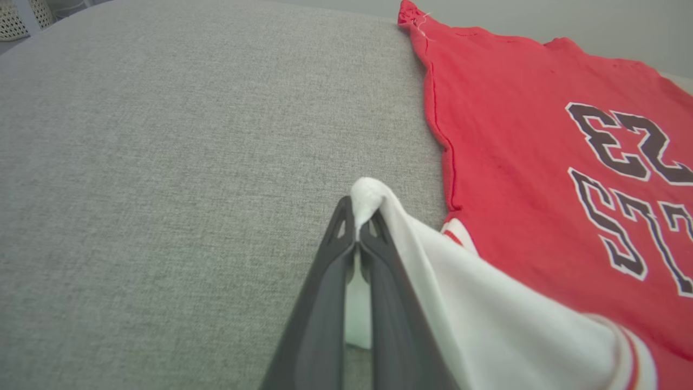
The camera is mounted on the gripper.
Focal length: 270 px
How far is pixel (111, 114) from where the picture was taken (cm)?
roughly 16.3 cm

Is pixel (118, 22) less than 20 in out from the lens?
yes

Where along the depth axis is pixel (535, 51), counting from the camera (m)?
roughly 0.278 m

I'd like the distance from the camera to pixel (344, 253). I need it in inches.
roughly 3.0 in

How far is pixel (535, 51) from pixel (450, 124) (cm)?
roughly 19.5 cm

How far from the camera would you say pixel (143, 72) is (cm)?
roughly 19.0 cm

